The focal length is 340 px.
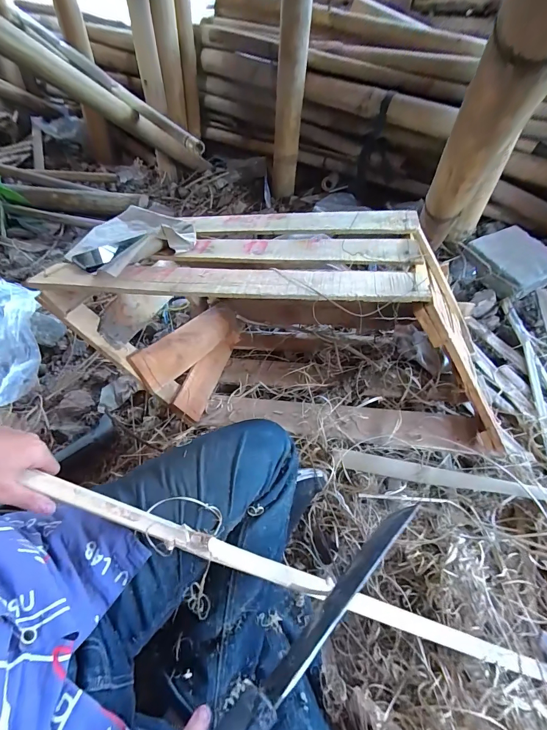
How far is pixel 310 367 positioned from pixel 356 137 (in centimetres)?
92.0

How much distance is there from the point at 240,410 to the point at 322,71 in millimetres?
1090

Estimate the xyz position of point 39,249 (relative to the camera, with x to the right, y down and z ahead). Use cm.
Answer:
(-79.8, -39.3, 116.5)

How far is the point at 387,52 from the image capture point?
3.315 feet

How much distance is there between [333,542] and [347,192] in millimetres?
1199

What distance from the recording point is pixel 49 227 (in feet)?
4.054

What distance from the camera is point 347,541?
0.593 m

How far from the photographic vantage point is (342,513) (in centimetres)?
62.0

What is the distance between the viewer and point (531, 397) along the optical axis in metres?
0.738

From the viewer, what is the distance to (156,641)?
0.535m

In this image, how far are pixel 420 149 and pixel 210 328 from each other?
2.971ft

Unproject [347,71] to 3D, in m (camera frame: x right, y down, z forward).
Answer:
(0.236, -0.929, 1.082)

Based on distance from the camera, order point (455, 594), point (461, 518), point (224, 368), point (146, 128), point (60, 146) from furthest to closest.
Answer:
point (60, 146) → point (146, 128) → point (224, 368) → point (461, 518) → point (455, 594)

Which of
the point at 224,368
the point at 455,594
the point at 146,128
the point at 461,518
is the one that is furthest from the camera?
the point at 146,128

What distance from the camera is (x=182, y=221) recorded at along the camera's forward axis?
69.5cm

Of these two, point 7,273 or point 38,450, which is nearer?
point 38,450

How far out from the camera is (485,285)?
94.8 centimetres

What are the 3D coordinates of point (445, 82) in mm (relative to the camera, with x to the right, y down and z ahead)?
(574, -937, 1134)

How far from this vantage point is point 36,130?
5.177ft

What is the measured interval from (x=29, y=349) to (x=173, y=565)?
66.3 cm

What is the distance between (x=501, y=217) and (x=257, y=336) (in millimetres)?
932

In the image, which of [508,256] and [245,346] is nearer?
[245,346]

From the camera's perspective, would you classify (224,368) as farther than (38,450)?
Yes
